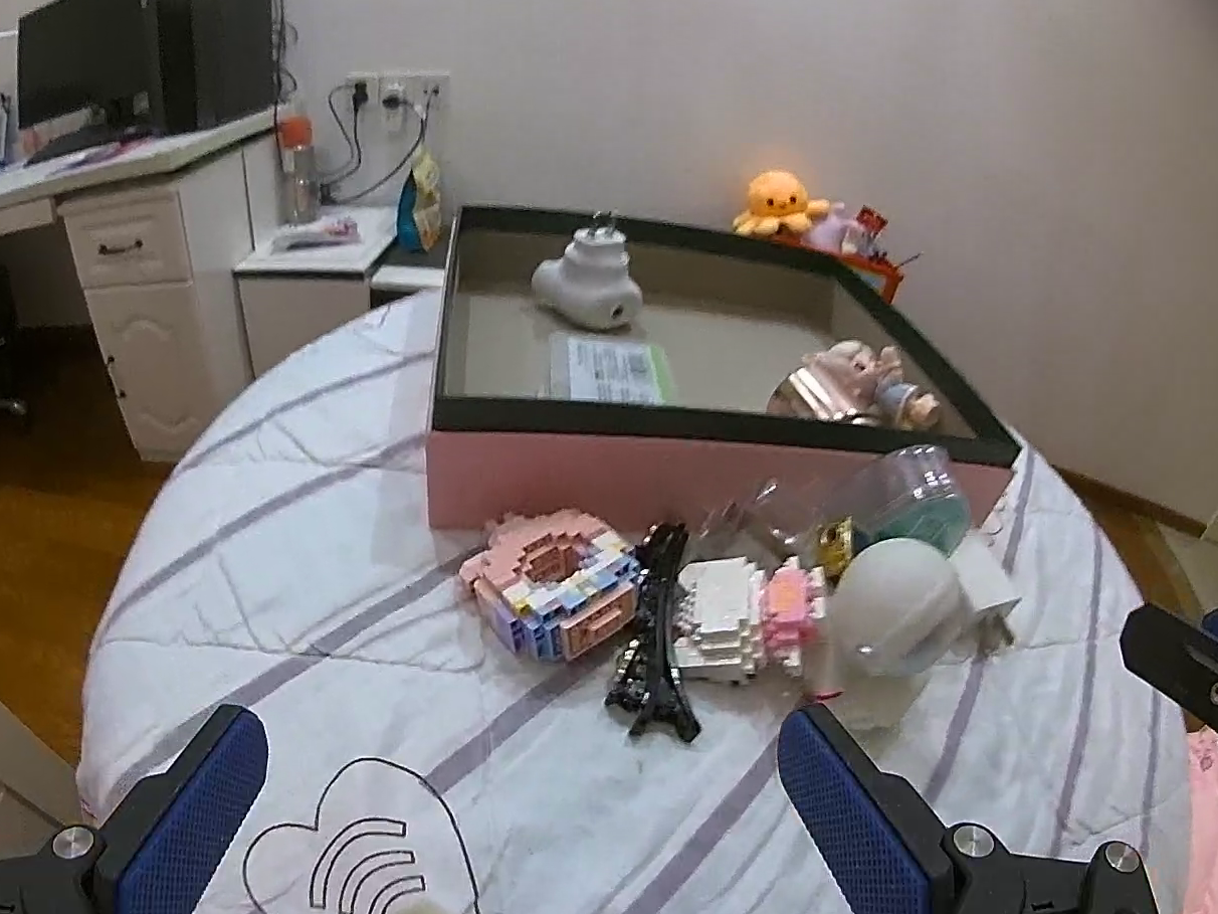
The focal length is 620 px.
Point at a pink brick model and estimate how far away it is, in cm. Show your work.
Pixel: (551, 583)
Opposite edges: (488, 624), (619, 536)
Apparent size = sqrt((619 - 488)^2 + (624 - 536)^2) = 158 px
True size ≈ 5.2 cm
Depth = focal length * true size / apparent size = 620 * 5.2 / 158 = 20.4 cm
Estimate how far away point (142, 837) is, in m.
0.065
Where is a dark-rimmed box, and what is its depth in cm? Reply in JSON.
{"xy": [735, 312], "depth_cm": 40.4}
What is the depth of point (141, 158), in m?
0.789
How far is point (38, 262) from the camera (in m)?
1.452
